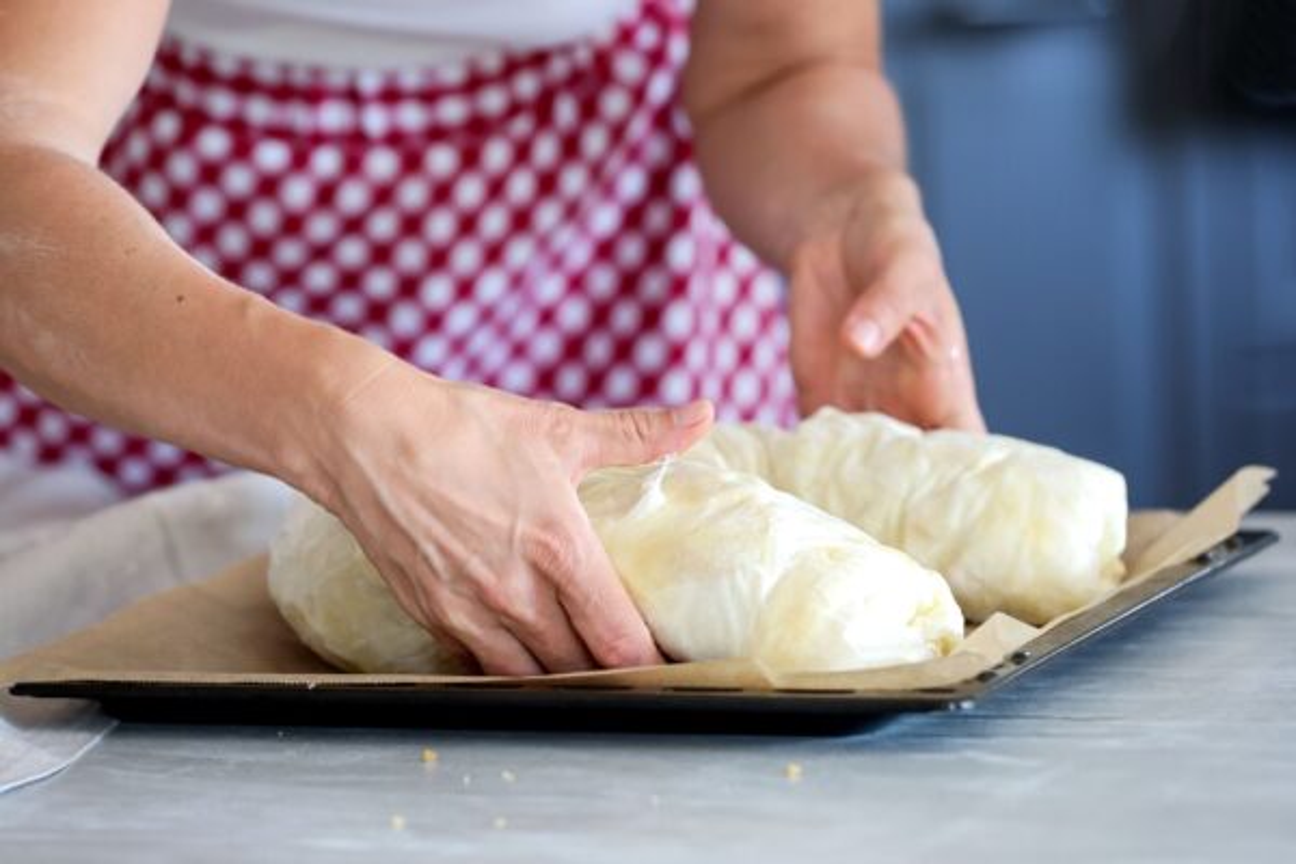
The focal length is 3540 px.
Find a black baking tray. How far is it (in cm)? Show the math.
Location: (625, 705)
Opposite edges: (11, 687), (1273, 541)
Span in the image = √((1273 − 11)² + (687 − 541)²) = 1270 px
True span ≈ 45.0 cm
Distance from the camera = focal length × true span ÷ span in the image = 3540 × 45.0 ÷ 1270 = 125.4 cm
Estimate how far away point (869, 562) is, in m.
1.31
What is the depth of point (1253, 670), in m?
1.34
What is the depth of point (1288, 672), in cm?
133.8
